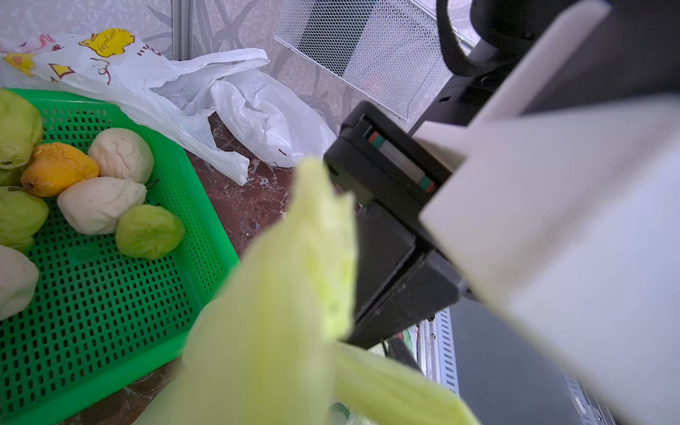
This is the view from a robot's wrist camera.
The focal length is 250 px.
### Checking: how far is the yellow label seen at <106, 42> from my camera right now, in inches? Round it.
approx. 14 in

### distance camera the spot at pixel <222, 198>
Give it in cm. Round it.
approx. 47 cm

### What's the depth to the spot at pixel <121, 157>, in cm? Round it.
approx. 36 cm

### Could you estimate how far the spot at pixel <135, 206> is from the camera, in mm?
approx. 340 mm

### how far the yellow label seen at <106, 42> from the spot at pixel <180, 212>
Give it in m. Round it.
approx. 0.25 m

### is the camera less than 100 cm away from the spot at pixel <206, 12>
yes

